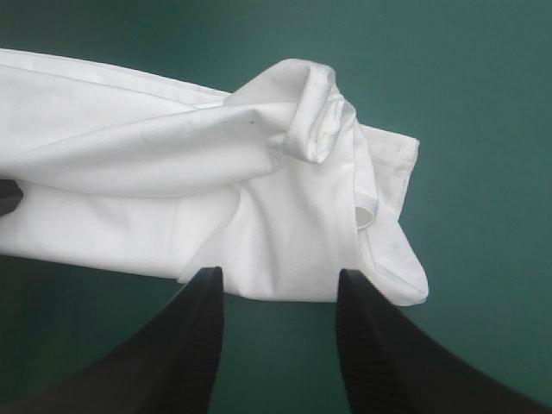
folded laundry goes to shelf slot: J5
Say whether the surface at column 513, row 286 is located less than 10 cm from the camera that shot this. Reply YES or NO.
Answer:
NO
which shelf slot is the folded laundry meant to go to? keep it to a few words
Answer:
slot J5
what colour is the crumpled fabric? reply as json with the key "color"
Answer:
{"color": "white"}
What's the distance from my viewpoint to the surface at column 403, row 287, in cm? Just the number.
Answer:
26.6
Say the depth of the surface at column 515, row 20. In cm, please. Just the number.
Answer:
29.0
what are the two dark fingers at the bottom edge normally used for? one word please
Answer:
gripping
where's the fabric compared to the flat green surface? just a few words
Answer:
on top of it
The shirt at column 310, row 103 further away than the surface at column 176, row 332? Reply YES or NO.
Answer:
YES
